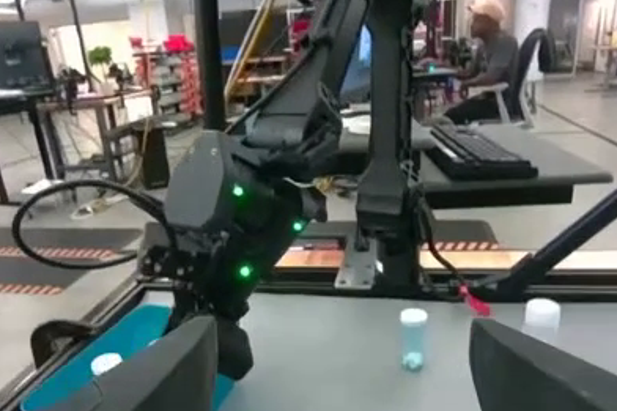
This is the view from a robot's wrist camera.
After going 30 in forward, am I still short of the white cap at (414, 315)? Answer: No.
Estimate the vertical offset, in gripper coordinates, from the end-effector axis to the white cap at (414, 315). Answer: The gripper should go 7.3 in down.
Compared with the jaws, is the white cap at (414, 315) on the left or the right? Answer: For the white cap at (414, 315), it's right.
